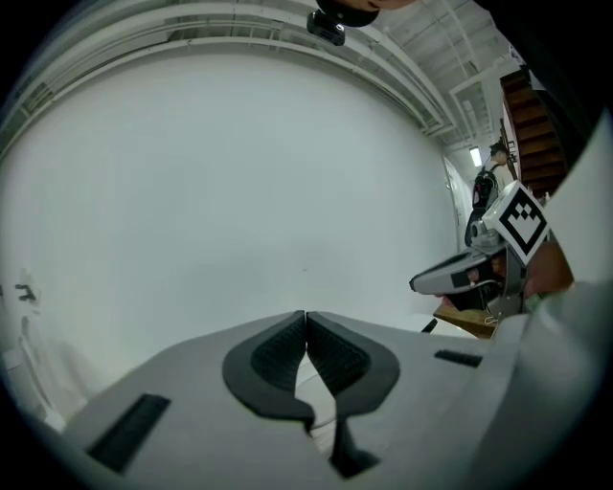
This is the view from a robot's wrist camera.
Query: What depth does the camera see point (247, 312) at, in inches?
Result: Around 19.6 in.
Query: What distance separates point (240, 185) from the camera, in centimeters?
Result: Around 51.6 cm.
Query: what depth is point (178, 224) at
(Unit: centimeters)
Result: Around 41.6 cm.
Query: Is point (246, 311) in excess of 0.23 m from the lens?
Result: Yep.
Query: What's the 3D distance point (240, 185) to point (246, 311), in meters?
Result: Around 0.490 m.
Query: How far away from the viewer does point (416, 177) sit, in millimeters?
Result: Around 1139 mm.
